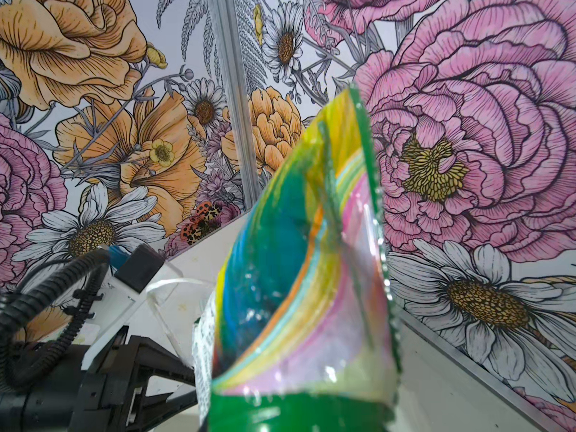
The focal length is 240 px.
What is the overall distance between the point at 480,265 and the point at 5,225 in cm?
83.7

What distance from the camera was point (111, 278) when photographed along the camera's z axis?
0.610 feet

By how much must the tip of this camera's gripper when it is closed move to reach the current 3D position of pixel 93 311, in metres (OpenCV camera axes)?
(-0.158, 0.020, 0.099)

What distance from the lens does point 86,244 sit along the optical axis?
1.781 feet

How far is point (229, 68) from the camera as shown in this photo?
0.601 meters

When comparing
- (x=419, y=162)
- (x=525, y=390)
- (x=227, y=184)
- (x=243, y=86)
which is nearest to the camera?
(x=419, y=162)

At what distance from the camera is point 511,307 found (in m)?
0.379

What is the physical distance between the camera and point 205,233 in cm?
78.0

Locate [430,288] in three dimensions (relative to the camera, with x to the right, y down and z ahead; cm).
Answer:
(27.1, 13.1, 47.4)

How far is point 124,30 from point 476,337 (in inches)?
32.66

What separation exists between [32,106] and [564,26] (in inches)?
27.68

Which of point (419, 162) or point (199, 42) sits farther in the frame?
point (199, 42)

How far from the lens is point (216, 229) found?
2.657 ft

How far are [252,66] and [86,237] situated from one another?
53.9 centimetres

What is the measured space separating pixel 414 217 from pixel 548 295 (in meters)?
0.185

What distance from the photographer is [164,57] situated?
50.7 cm

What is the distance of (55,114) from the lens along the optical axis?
1.381ft

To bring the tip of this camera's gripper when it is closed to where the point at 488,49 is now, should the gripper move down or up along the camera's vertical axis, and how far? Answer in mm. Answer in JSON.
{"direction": "up", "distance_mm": 224}

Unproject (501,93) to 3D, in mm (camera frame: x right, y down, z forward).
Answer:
(237, -127, 293)

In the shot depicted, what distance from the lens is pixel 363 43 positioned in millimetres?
379

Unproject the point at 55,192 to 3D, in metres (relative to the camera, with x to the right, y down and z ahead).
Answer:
(-0.470, -0.045, 0.465)

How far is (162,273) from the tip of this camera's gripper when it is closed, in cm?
14.6

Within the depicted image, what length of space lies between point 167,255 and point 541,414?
2.853ft

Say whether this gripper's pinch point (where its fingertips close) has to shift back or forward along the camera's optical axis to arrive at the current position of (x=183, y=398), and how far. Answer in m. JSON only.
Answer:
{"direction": "forward", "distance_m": 0.118}

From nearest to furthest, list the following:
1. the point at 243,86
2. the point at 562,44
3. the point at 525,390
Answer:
the point at 562,44 → the point at 525,390 → the point at 243,86

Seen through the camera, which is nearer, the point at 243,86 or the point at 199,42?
the point at 199,42
